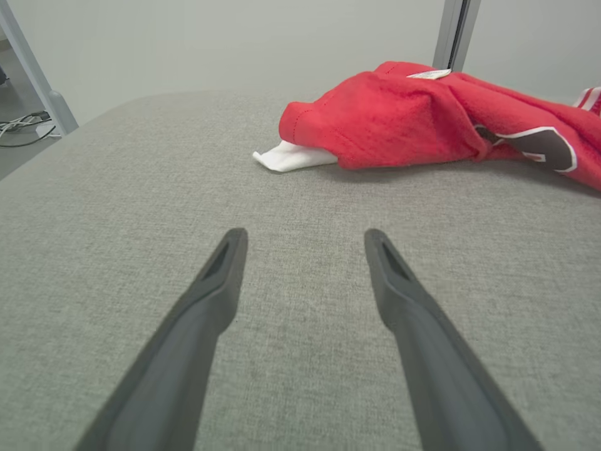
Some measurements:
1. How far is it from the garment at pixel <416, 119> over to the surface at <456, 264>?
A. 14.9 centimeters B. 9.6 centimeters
B
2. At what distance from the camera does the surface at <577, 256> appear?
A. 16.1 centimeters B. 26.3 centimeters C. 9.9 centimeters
A
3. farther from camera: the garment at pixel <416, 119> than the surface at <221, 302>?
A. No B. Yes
B
